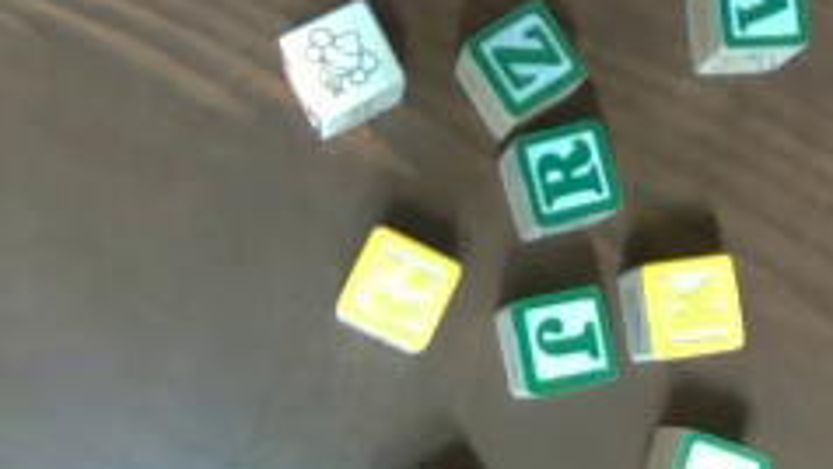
Query: The yellow cube @ (404, 278): how wide?
Options: 0.044 m | 0.095 m | 0.065 m | 0.030 m
Result: 0.030 m
